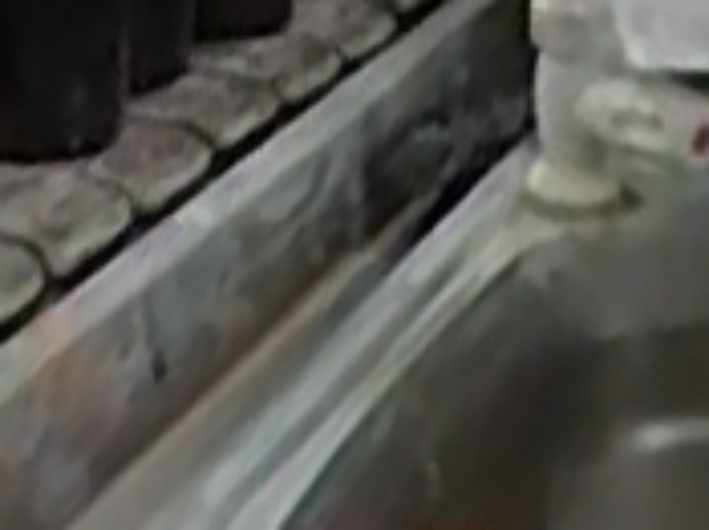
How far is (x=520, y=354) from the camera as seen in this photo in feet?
3.400

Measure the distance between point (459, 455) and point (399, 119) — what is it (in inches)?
8.97

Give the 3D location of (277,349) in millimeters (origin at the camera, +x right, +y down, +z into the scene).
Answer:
(-31, 34, 975)

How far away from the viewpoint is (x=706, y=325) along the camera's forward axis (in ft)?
3.618

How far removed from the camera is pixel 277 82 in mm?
1225

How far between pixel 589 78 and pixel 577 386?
135 millimetres

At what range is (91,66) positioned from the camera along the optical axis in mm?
1109

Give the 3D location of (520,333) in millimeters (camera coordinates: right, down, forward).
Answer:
(70, 29, 1033)

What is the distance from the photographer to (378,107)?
1143 millimetres

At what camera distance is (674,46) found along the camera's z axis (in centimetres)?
117.3

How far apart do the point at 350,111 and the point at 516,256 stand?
114 millimetres

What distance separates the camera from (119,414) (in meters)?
0.914

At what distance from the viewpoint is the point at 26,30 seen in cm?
109.0

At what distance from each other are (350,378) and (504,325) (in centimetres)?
10.9

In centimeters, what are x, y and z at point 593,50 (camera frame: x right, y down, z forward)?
(10.5, -9.4, 107.4)

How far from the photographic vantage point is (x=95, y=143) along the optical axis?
1114 millimetres
